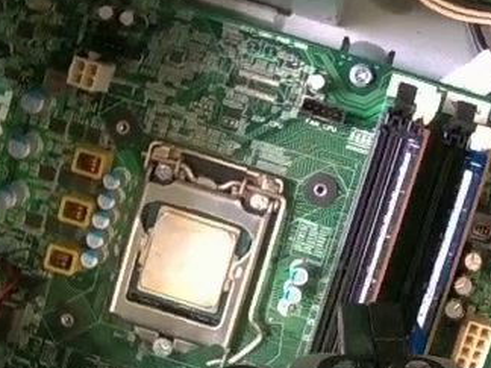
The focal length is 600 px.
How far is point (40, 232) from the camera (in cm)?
22.0
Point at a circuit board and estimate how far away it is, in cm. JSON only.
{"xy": [25, 143], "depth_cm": 21.0}
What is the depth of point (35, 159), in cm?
21.8
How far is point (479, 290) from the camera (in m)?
0.214
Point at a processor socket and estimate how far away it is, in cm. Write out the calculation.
Position in the image: (200, 249)
Endpoints: (175, 344), (222, 159)
Size in pixels = sqrt((222 - 175)**2 + (344 - 159)**2) = 191 px
Physical size ~ 7.0 cm
Distance from the camera = focal length * physical size / size in pixels = 600 * 7.0 / 191 = 22.0 cm
